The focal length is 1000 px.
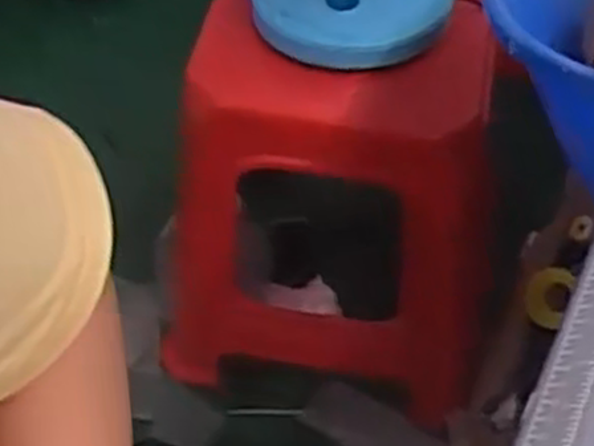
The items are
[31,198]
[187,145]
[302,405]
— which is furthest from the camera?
[302,405]

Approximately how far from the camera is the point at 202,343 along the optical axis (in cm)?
129.7

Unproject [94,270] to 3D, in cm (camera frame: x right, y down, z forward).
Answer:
(-6.9, 1.6, 34.5)

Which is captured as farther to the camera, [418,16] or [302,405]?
[302,405]

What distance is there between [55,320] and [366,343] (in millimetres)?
884

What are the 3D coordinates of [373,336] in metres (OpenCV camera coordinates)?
(0.091, 0.135, 1.194)

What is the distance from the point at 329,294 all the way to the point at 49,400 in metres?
1.002

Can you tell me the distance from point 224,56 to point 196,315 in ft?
1.291

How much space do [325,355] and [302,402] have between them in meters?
0.109

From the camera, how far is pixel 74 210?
335 millimetres

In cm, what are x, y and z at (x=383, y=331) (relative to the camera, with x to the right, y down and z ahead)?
(10.4, 12.9, 119.6)

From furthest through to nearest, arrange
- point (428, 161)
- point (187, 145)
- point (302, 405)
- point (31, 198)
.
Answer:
point (302, 405) > point (187, 145) > point (428, 161) > point (31, 198)

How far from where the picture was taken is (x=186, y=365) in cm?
133.3

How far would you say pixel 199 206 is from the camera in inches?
44.18

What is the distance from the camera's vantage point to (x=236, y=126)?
0.993 meters

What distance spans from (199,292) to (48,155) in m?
0.898

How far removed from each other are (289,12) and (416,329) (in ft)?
1.374

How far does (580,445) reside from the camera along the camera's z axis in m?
0.454

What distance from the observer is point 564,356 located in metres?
0.499

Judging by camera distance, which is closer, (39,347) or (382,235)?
(39,347)

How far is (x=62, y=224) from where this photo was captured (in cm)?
33.1

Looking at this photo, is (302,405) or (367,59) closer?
(367,59)

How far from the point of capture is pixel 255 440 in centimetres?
130.0
